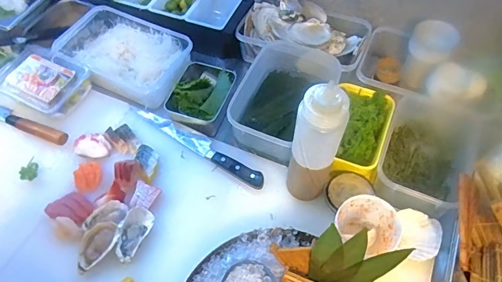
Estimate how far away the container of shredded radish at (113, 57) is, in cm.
80.9
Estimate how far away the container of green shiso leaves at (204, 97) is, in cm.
75.9
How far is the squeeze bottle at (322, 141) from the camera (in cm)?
55.4
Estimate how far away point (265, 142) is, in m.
0.68
